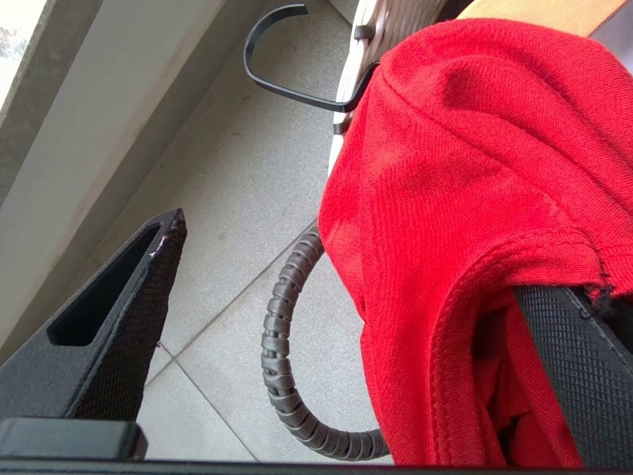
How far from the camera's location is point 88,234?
0.696m

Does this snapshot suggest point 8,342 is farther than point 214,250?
Yes

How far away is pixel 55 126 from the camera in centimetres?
43.2

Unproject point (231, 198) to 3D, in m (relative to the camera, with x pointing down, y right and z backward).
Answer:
(-0.057, -0.127, -0.629)

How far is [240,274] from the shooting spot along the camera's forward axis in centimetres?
65.8

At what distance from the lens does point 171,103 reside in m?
0.565

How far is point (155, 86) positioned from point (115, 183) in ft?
0.613

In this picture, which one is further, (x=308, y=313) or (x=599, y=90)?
(x=308, y=313)

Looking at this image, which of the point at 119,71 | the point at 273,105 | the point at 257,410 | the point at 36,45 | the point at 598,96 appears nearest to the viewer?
the point at 598,96

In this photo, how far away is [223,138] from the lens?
608 millimetres

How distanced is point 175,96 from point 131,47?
13.0 centimetres

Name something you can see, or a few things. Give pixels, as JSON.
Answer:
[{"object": "red garment", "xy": [477, 165]}]

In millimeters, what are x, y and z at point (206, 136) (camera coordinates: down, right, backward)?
(-146, -160, -617)

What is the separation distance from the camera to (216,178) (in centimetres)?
62.9

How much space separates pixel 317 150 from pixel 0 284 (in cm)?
49.9

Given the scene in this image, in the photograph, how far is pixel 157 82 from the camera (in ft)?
1.658

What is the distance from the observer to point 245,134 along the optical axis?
1.948ft

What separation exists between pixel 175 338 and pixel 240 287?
7.15 inches
